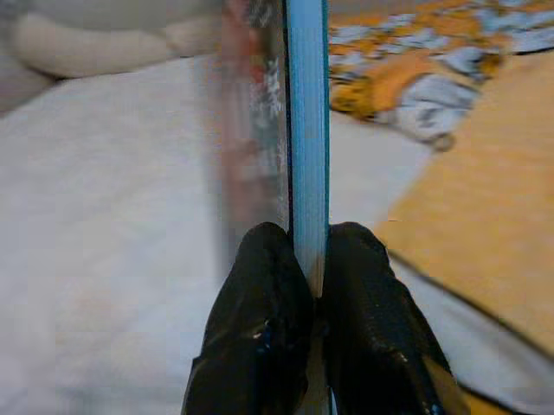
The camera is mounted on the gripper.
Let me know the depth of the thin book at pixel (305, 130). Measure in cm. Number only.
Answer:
7.5
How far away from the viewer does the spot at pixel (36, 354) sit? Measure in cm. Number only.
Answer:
34.6
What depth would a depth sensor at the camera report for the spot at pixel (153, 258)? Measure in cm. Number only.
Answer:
41.5
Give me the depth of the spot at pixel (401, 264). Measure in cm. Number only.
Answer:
32.3
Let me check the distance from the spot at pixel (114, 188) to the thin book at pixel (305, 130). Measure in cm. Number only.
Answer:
55.9
